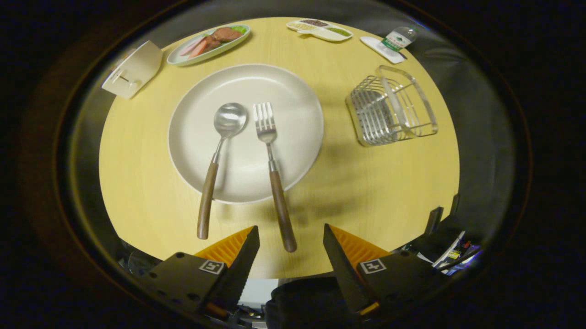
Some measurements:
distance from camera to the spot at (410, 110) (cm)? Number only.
22.4
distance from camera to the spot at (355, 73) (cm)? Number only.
21.6
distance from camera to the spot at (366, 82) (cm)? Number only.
14.8
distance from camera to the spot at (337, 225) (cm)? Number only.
20.3
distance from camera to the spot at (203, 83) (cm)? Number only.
15.5
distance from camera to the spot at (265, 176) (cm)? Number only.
18.6
